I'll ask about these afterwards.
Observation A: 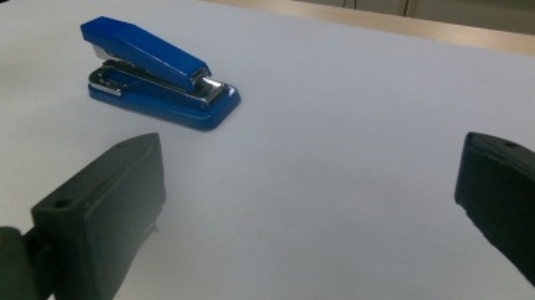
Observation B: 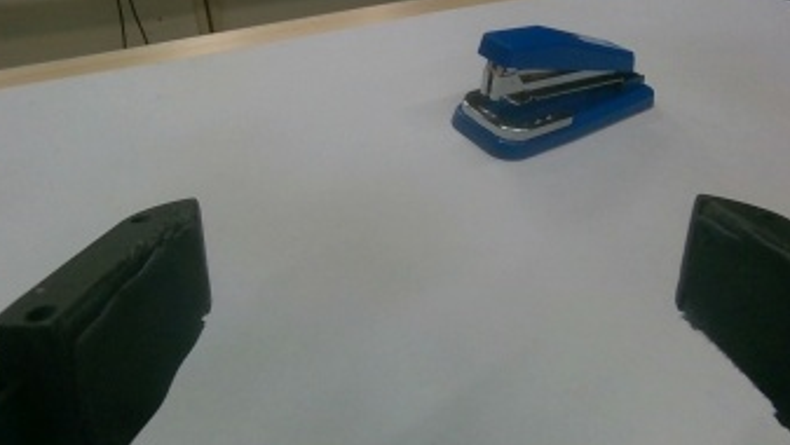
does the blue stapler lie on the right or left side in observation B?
right
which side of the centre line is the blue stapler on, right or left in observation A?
left
